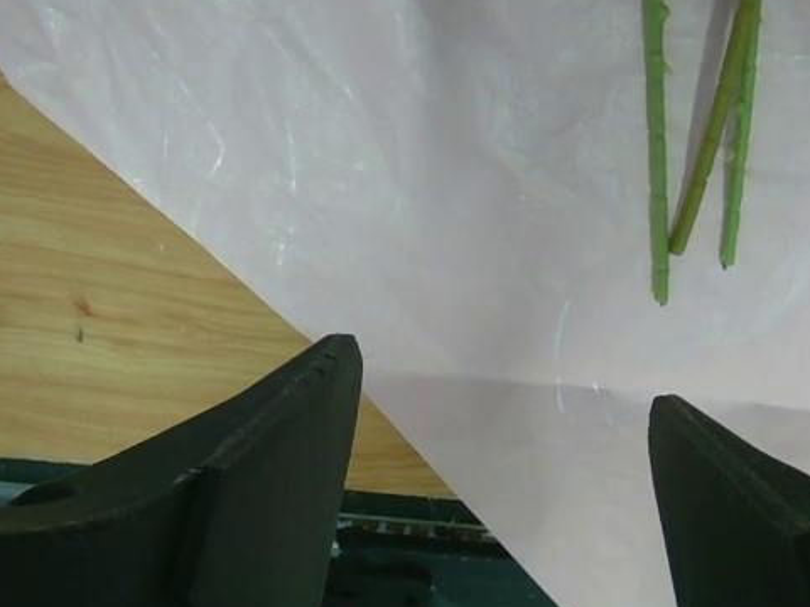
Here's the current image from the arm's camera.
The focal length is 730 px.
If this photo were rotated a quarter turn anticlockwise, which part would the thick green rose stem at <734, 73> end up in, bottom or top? Top.
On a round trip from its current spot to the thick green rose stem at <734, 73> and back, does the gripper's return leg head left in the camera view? Yes.
